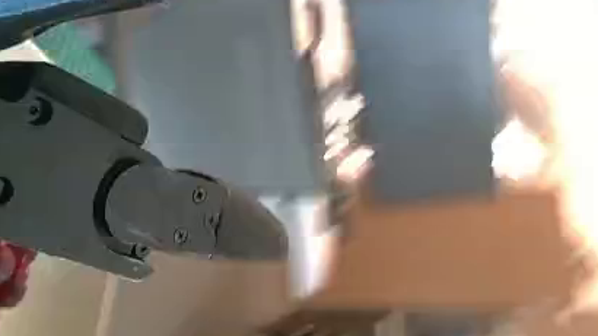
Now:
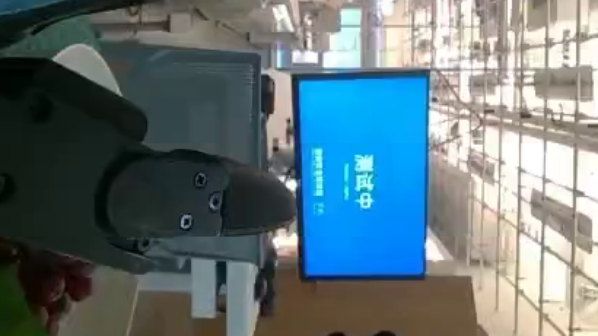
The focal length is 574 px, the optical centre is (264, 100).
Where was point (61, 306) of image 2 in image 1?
out of view
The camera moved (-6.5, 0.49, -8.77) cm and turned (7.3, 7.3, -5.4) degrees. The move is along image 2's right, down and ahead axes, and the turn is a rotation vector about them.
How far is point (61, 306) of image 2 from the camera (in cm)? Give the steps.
Match in image 1: out of view, so can't triangulate
Depth ≈ 32.2 cm
